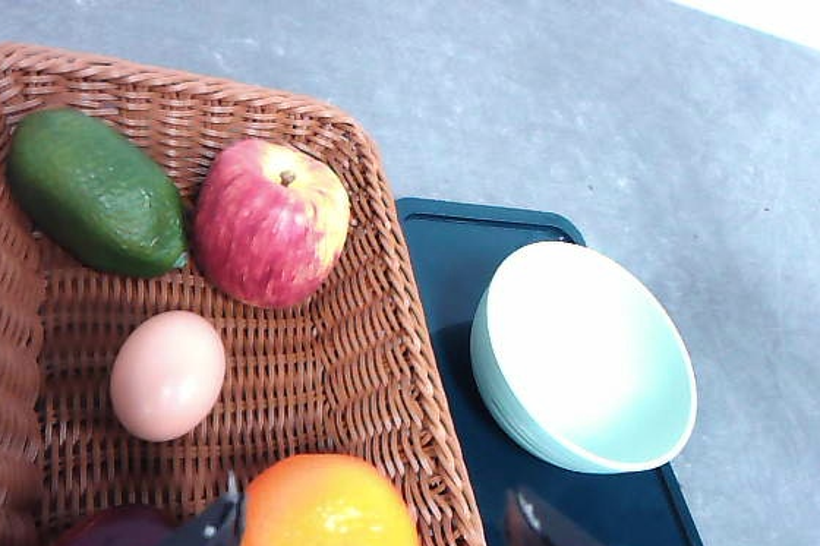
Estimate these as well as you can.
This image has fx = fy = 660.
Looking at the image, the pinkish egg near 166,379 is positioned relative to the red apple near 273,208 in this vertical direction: down.
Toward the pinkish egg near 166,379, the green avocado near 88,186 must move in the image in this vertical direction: down.
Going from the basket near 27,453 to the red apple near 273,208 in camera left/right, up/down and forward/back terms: 91 mm to the right, 101 mm up and 27 mm forward.
